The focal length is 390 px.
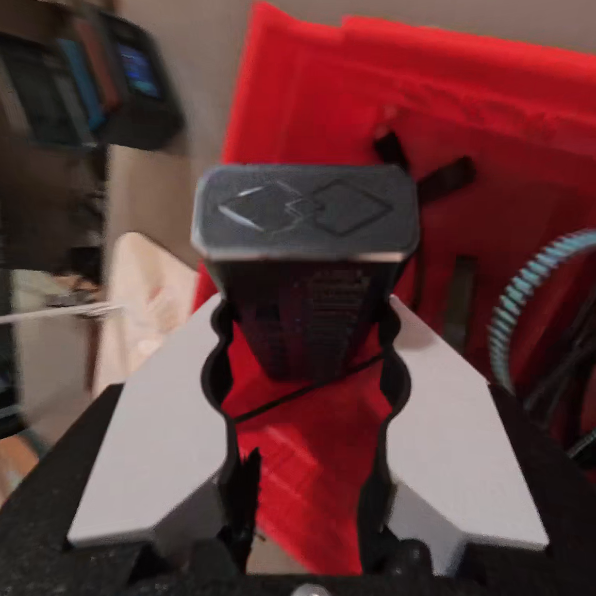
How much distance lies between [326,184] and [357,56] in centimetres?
8.1

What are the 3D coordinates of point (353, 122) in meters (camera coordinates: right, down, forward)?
(0.029, -0.090, 0.212)

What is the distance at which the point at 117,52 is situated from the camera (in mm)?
276

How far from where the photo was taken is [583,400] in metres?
0.182

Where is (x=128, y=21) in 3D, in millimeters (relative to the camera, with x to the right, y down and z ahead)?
(-117, -190, 296)

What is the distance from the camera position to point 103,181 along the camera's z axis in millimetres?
391

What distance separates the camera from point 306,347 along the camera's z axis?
14.6 cm

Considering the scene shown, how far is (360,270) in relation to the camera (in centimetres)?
9.0

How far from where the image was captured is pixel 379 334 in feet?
0.411

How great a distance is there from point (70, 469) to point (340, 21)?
10.14 inches

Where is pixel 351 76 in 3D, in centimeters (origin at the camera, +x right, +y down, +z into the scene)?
(2.3, -9.0, 17.2)

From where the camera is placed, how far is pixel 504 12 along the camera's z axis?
194 millimetres

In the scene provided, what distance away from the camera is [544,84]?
112 millimetres

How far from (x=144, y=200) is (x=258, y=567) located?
35.3 cm

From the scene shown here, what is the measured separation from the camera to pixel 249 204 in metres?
0.091
